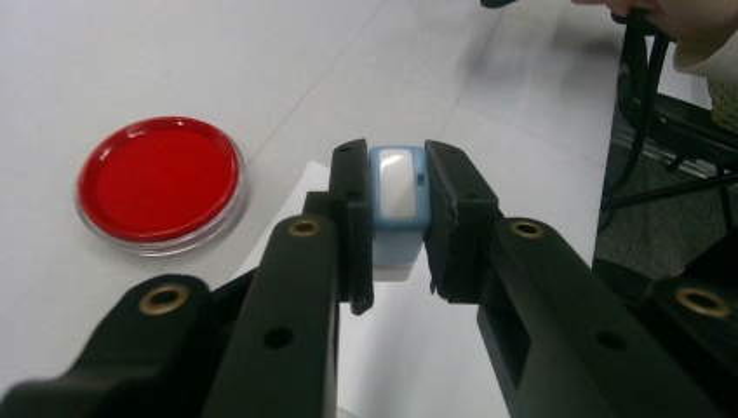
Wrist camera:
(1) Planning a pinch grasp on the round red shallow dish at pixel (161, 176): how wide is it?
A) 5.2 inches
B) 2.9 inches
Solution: B
